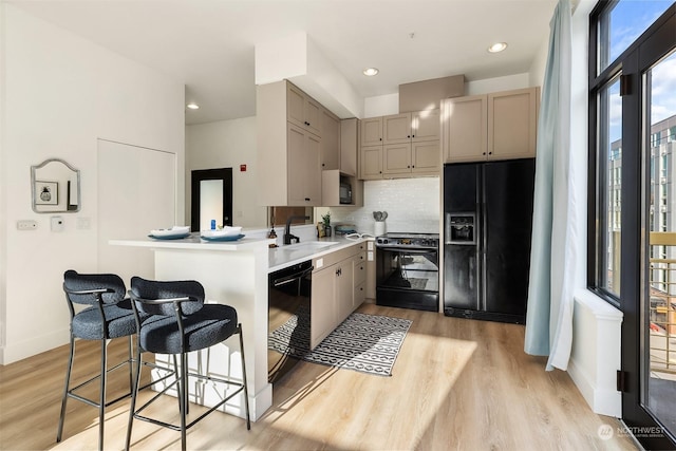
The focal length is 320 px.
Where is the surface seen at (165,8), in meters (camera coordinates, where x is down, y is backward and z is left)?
(-1.77, -2.63, 1.41)

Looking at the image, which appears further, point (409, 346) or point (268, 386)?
point (409, 346)

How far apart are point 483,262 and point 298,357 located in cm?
223

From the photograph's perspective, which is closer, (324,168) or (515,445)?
(515,445)

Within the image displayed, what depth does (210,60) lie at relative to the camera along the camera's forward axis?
3.54 m

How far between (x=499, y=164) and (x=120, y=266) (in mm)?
4176

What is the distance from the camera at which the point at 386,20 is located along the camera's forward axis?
283cm

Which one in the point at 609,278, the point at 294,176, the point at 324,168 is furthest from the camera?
the point at 324,168

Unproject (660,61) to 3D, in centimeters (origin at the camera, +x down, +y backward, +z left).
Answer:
(-79, -155, -155)

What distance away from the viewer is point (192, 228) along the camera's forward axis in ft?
19.6

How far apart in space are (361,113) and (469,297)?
289 centimetres

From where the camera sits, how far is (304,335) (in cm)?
257

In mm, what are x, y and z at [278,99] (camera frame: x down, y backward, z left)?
(-1249, -3213, 593)

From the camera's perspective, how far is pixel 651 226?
5.28 ft

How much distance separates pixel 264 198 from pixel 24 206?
1.97 metres

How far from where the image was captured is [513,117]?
3.48 m

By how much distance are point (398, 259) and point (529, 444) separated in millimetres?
2453

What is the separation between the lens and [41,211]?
9.19 ft

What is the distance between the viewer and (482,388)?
218 centimetres

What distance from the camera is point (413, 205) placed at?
14.7 ft

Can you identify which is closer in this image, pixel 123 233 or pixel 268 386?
pixel 268 386

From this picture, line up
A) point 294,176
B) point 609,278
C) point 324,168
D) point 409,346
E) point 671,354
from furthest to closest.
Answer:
point 324,168, point 294,176, point 409,346, point 609,278, point 671,354

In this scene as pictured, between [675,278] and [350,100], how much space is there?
139 inches
